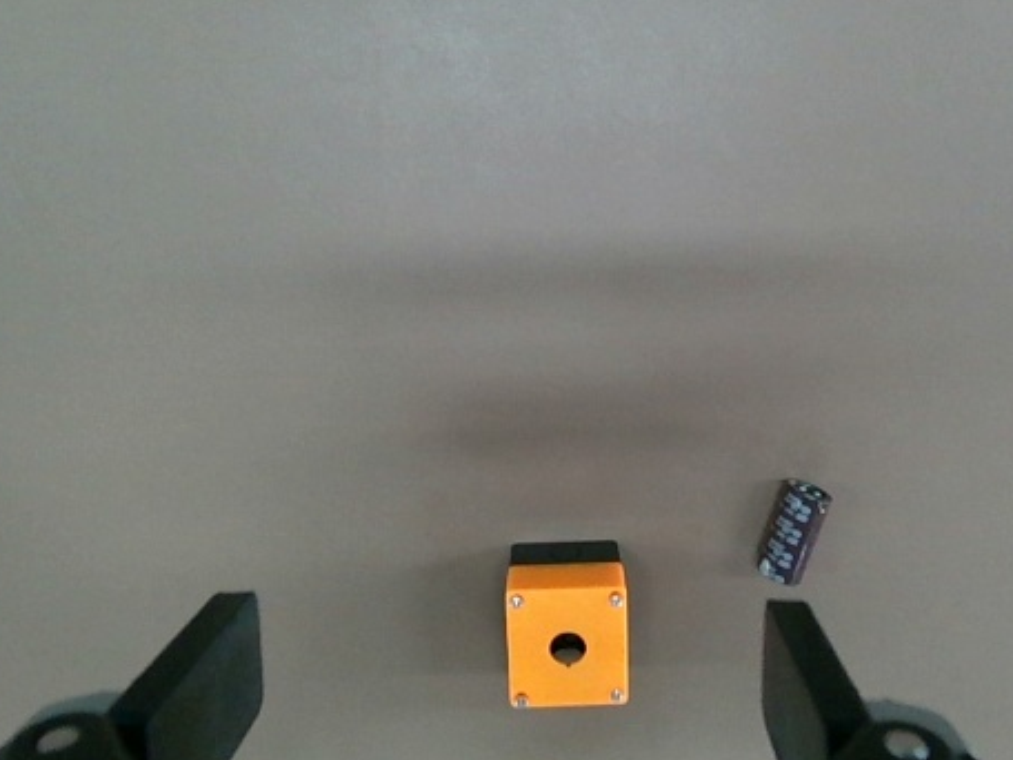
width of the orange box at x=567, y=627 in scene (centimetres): 7.3
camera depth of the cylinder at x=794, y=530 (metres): 0.542
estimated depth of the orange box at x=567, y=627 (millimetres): 511
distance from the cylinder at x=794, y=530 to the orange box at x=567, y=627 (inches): 6.1
